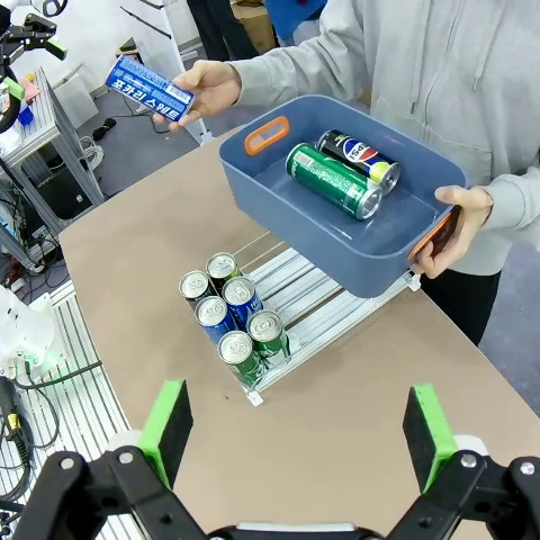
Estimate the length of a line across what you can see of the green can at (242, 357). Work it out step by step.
Real size ~ 4.8 cm
Edge pixels: (229, 368), (254, 348)
Size in the image = sqrt((254 - 229)**2 + (368 - 348)**2) = 32 px
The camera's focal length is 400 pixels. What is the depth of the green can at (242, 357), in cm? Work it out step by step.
Distance from the camera = focal length * real size / size in the image = 400 * 4.8 / 32 = 60.0 cm
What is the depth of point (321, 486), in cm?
59.2
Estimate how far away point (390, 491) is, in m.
0.574
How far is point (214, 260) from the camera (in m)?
0.689
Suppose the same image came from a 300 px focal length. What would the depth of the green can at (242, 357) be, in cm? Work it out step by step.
Distance from the camera = focal length * real size / size in the image = 300 * 4.8 / 32 = 45.0 cm
